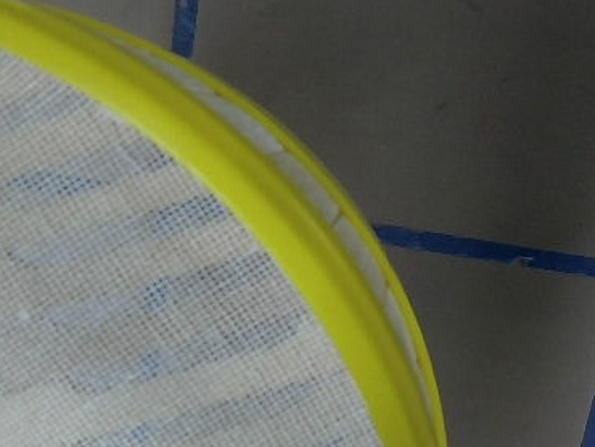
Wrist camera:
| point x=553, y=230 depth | 35.8 cm |
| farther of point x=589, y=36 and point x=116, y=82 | Point x=589, y=36 |
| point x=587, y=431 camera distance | 37.8 cm |
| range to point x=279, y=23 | 34.8 cm |
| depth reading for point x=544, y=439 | 38.0 cm |
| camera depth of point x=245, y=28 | 34.9 cm |
